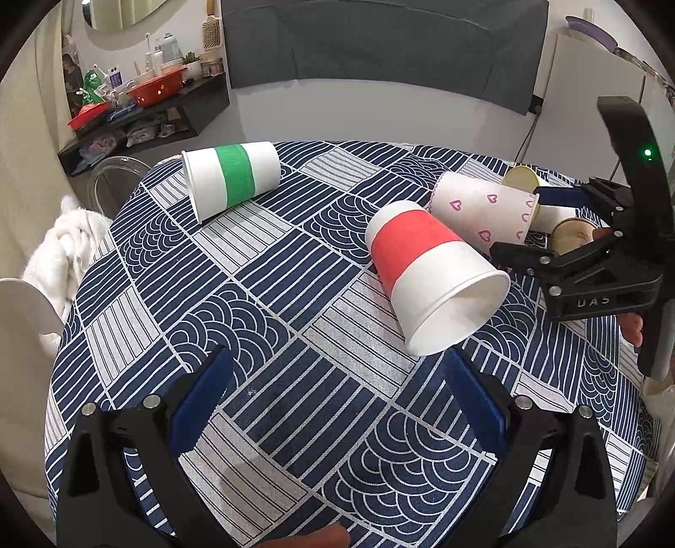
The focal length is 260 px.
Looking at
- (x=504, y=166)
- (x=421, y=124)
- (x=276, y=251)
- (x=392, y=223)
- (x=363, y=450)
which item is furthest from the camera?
(x=421, y=124)

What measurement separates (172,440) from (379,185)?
0.29 m

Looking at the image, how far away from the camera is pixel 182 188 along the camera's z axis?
27.7 centimetres

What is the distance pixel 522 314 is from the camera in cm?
18.0

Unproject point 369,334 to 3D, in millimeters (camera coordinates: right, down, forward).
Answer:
(22, 40, 171)

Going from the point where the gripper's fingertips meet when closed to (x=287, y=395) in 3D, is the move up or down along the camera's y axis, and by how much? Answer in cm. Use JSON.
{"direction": "down", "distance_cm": 3.8}

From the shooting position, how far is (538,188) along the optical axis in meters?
0.18

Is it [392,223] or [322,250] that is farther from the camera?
[322,250]

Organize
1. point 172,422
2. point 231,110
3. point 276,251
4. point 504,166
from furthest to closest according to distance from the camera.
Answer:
point 231,110 > point 504,166 > point 276,251 > point 172,422

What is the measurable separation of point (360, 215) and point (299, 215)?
0.06 meters

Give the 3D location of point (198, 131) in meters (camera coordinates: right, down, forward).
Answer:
(-0.383, -0.396, 0.565)

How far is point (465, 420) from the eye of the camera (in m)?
0.13

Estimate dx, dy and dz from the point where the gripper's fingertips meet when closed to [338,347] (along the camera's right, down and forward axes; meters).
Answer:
(0.001, 0.012, 0.034)

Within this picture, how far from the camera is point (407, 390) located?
0.15 meters

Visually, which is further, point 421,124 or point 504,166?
point 421,124

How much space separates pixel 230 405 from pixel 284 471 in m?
0.05

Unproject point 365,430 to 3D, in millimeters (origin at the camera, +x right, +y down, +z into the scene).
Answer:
(17, 91, 132)

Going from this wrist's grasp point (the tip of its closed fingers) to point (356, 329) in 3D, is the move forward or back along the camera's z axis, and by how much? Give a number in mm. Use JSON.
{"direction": "forward", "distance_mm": 42}

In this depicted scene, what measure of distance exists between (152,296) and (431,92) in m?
0.98

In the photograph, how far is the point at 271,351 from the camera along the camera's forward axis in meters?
0.16

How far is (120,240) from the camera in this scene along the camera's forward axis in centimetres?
22.0

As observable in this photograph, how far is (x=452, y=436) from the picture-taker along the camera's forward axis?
126mm

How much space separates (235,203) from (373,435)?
22.8 centimetres

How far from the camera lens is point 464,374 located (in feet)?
0.29

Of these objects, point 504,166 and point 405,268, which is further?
point 504,166

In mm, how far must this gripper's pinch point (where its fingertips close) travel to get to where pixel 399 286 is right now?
46

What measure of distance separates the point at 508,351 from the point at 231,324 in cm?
20.6
